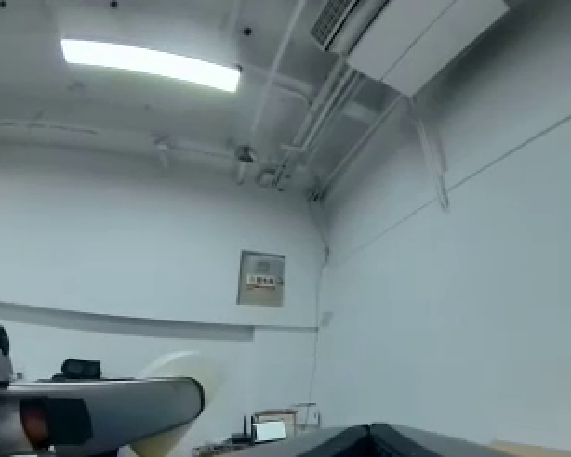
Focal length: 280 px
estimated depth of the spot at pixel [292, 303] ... 2.53 meters
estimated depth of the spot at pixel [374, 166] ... 2.20 meters
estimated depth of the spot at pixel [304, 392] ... 2.25 meters
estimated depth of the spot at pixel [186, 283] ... 2.38 meters
